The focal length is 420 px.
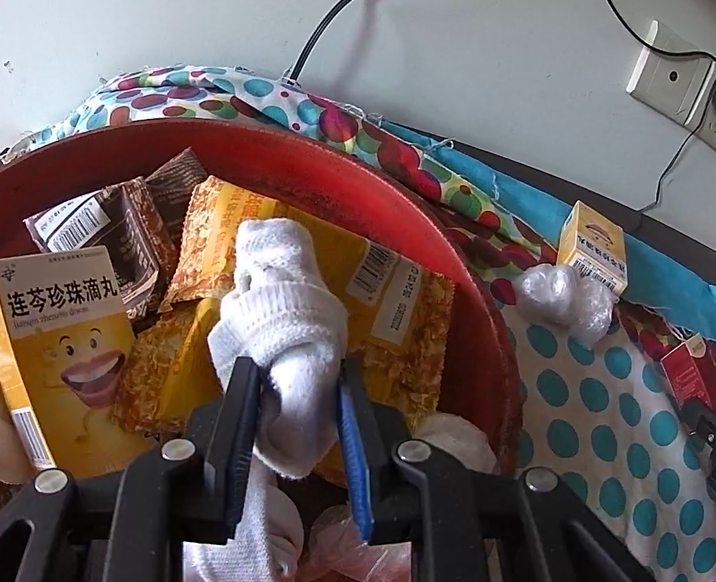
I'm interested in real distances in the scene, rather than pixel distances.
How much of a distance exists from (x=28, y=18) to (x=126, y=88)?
238 mm

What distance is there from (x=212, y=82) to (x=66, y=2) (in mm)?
255

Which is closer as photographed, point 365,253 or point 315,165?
point 365,253

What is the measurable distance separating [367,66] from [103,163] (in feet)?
0.83

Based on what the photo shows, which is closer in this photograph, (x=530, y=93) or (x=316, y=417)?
(x=316, y=417)

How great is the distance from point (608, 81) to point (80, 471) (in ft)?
1.57

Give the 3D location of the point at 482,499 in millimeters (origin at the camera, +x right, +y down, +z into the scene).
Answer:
(25, 40, 72)

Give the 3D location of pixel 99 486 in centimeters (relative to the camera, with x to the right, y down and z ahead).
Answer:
(-4.8, 4.0, 6.4)

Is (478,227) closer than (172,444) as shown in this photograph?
No

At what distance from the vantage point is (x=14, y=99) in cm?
39.8

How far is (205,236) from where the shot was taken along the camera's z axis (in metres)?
0.16

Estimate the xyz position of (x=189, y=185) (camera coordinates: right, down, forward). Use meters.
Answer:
(-0.084, -0.053, 0.195)

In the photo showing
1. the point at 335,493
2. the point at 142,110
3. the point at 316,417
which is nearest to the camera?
the point at 316,417

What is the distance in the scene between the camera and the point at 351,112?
31.2 cm

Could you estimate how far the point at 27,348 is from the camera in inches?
4.14

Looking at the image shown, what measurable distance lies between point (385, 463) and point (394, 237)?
7.61 inches

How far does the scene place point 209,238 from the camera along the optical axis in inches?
6.14

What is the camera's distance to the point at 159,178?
197 millimetres

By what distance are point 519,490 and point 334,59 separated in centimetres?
38.5

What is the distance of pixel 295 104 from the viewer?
0.993 feet

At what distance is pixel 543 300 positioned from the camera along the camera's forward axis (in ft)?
0.81

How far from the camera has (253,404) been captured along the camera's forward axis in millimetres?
96

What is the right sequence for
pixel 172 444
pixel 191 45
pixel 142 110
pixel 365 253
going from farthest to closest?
1. pixel 191 45
2. pixel 142 110
3. pixel 365 253
4. pixel 172 444
